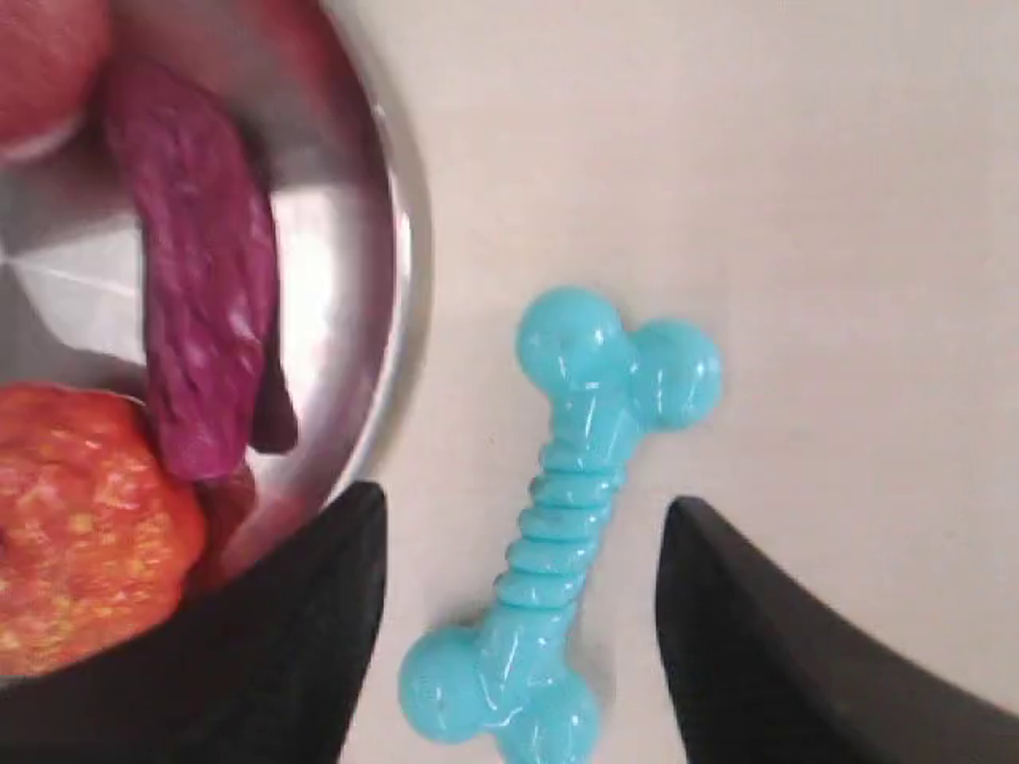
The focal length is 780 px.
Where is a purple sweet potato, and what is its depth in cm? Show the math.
Position in the image: (193, 269)
Edges: (173, 70), (235, 473)
Size in pixels = sqrt((235 - 173)^2 + (473 - 70)^2) = 408 px
Actual size ≈ 11.8 cm
Depth = focal length * actual size / size in pixels = 780 * 11.8 / 408 = 22.6 cm
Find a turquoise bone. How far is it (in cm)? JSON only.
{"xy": [561, 535], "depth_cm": 22.6}
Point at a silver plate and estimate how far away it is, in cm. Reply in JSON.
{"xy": [390, 237], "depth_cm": 24.4}
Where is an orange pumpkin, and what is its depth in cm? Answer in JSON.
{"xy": [72, 535], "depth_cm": 20.3}
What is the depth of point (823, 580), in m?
0.247
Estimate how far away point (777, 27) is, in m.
0.240
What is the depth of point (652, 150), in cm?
24.4
